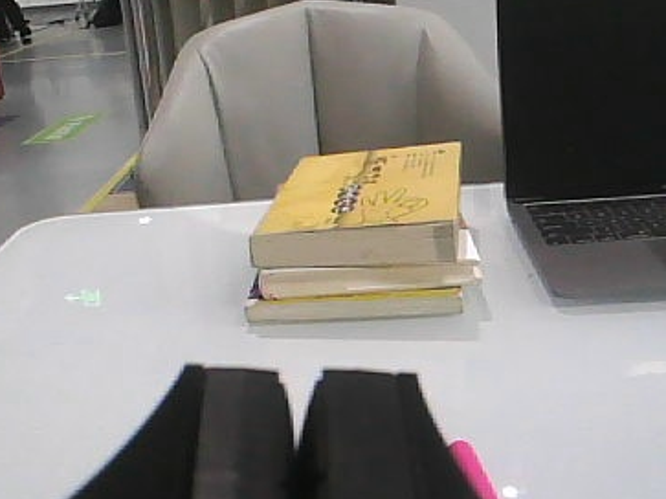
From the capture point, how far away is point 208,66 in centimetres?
115.9

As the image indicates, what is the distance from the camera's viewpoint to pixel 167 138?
3.598ft

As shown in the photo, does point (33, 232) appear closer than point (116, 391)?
No

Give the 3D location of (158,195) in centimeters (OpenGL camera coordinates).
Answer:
(-20.8, 6.5, -106.4)

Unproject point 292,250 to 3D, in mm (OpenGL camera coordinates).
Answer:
(-29, -1, -633)

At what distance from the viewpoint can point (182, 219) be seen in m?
0.891

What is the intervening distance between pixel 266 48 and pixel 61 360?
66.5cm

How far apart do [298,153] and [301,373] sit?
66.0cm

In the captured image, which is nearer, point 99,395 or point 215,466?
point 215,466

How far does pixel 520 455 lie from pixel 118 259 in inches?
17.73

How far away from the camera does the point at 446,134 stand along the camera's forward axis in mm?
1136

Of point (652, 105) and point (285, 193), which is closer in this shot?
point (285, 193)

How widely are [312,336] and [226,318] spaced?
75mm

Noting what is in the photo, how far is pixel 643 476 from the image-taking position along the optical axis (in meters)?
0.443

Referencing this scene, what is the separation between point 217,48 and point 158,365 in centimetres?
65.8

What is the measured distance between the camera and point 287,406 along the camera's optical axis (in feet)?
0.345

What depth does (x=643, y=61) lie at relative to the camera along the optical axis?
0.796 m

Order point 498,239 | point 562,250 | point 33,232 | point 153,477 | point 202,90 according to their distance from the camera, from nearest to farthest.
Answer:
point 153,477 < point 562,250 < point 498,239 < point 33,232 < point 202,90

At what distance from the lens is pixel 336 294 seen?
0.637 metres

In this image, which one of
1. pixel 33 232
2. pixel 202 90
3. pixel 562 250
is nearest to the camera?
pixel 562 250

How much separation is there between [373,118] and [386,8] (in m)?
0.150

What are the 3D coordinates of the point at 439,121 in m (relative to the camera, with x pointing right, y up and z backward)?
(0.135, 0.162, -1.144)

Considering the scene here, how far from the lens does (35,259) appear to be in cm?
81.9
